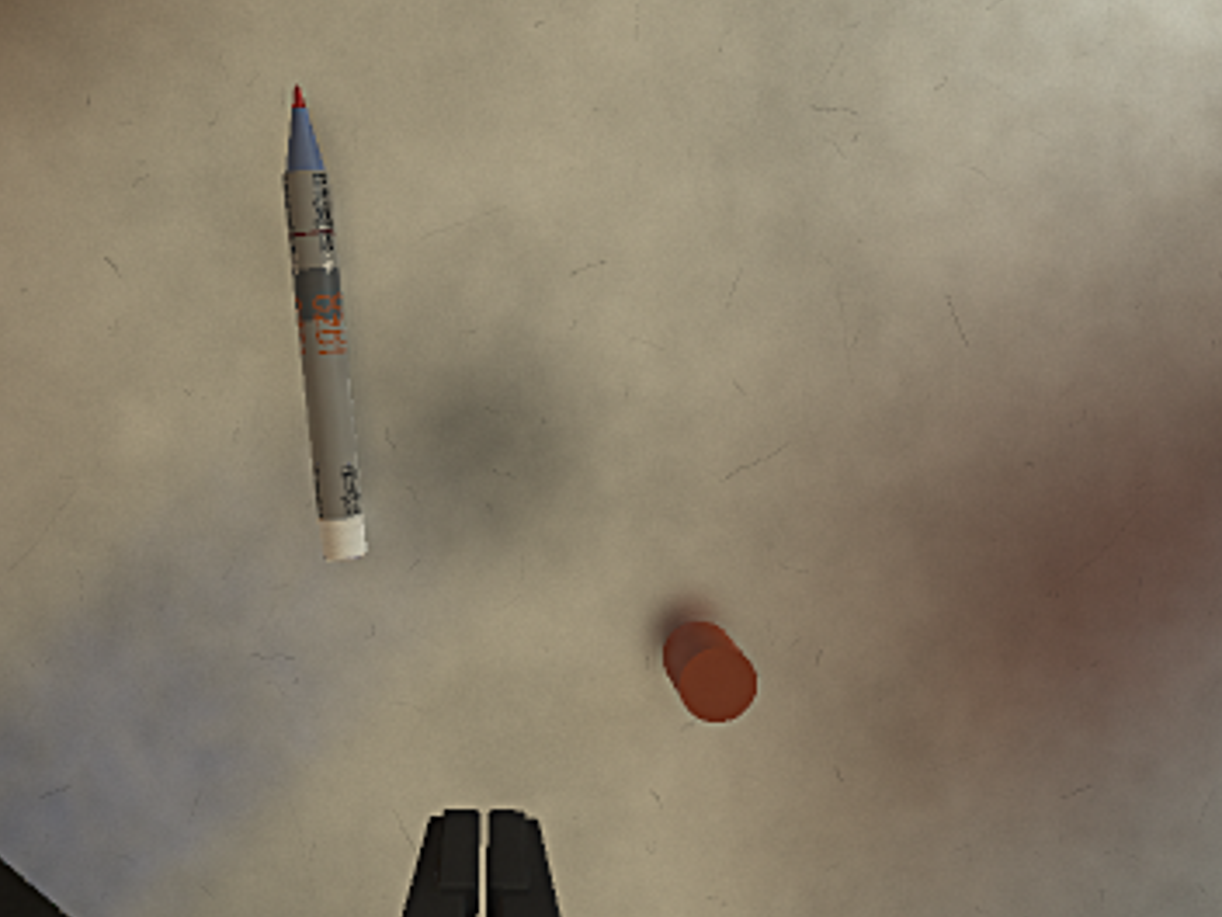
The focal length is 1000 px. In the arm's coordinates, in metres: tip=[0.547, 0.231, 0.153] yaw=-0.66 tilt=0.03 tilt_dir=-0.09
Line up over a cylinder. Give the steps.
Cylinder: at (709, 672)
Spot straight below the gripper: (477, 600)
Offset right in the image ~ 0.063 m
Offset up in the image ~ -0.012 m
Image right, in the arm's axes = (cos(yaw), sin(yaw)) = (cos(-0.66), sin(-0.66)) = (0.790, -0.613)
Image up, in the arm's axes = (-sin(yaw), cos(yaw)) = (0.613, 0.790)
Move = offset right * image right + offset up * image up = 0.063 * (0.790, -0.613) + (-0.012) * (0.613, 0.790) = (0.042, -0.048) m
Target = tip + move = (0.547, 0.231) + (0.042, -0.048) = (0.589, 0.183) m
Distance to move = sqrt(0.042**2 + (-0.048)**2) = 0.064 m
Lined up to begin with (within 0.02 m)? 0.064 >= 0.02, so no
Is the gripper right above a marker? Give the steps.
Marker: at (321, 342)
Spot straight below the gripper: (477, 600)
Offset right in the image ~ -0.043 m
Offset up in the image ~ 0.074 m
Image right, in the arm's axes = (cos(yaw), sin(yaw)) = (cos(-0.66), sin(-0.66)) = (0.790, -0.613)
Image up, in the arm's axes = (-sin(yaw), cos(yaw)) = (0.613, 0.790)
Move = offset right * image right + offset up * image up = -0.043 * (0.790, -0.613) + 0.074 * (0.613, 0.790) = (0.011, 0.085) m
Target = tip + move = (0.547, 0.231) + (0.011, 0.085) = (0.558, 0.316) m
Distance to move = sqrt(0.011**2 + 0.085**2) = 0.086 m
Lined up (within 0.02 m)? 0.086 >= 0.02, so no
